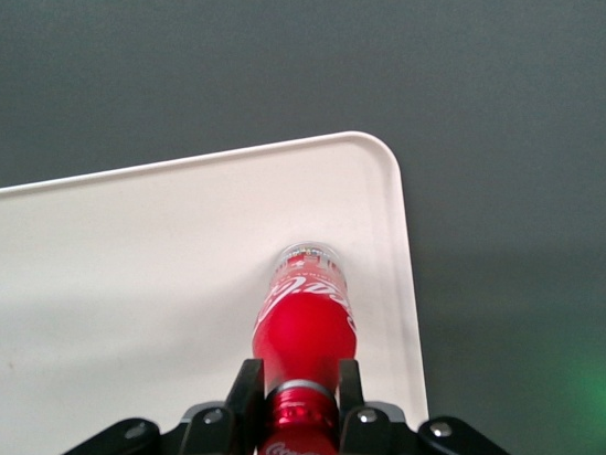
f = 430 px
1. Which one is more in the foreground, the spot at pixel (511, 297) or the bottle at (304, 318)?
the bottle at (304, 318)
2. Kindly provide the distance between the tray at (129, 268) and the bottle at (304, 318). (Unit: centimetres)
17.6 cm
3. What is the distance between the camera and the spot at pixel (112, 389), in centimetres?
33.7 cm
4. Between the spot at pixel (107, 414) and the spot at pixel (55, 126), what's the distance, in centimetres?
22.4 cm
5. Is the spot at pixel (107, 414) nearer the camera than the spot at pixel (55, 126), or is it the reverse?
the spot at pixel (55, 126)
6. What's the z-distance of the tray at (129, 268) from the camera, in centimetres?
31.6 cm
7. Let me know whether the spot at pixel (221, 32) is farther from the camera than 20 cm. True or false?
true
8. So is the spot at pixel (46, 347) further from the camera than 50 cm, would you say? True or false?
false
